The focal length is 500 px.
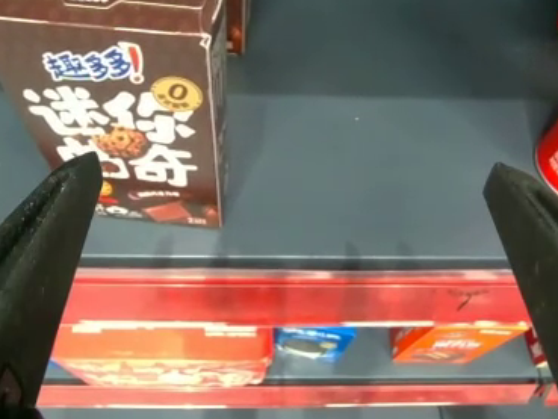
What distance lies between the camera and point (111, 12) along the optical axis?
0.17 m

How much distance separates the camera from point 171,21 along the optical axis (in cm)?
17.4

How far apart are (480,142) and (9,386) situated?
0.34m

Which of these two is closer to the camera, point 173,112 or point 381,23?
point 173,112

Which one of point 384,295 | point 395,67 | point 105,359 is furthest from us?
point 105,359

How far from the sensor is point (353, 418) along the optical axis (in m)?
1.08

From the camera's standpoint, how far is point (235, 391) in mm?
672

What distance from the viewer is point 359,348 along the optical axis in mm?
702

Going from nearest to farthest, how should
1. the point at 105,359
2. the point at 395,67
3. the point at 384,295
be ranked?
the point at 384,295 < the point at 395,67 < the point at 105,359

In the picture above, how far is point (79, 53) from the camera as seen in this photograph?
0.603 feet

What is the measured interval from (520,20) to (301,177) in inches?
9.88

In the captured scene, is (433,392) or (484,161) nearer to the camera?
(484,161)

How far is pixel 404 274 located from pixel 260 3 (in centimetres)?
25.7

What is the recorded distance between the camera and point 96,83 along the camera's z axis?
19.8 cm

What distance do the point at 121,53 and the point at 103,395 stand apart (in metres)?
0.60

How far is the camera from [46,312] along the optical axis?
0.10 m

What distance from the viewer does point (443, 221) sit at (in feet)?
1.04

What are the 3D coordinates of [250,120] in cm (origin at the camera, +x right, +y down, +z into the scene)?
(-2.1, -6.3, 34.6)

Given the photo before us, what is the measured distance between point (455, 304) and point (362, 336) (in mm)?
414

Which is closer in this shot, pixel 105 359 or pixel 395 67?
pixel 395 67

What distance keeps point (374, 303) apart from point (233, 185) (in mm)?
115

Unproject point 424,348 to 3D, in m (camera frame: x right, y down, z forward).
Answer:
(0.182, 0.175, 0.629)

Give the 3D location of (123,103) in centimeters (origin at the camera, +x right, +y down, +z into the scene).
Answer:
(-6.7, -4.5, 20.7)
